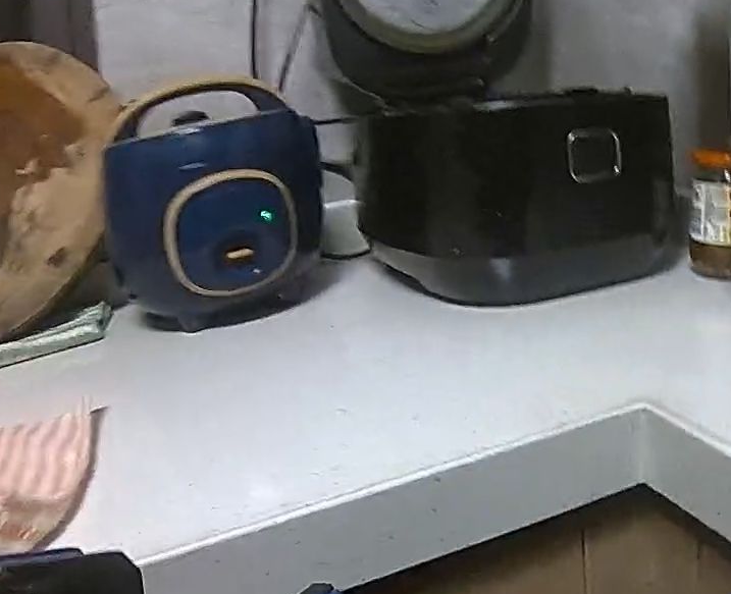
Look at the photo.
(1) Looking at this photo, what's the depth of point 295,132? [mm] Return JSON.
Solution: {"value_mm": 729}
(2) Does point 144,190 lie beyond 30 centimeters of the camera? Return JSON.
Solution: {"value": true}
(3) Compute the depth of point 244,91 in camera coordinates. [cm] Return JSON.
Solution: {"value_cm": 75.6}
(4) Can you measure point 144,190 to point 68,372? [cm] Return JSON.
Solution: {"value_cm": 17.8}
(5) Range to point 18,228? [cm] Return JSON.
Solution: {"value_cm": 78.4}
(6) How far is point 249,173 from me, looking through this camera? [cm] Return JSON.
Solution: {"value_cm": 67.5}
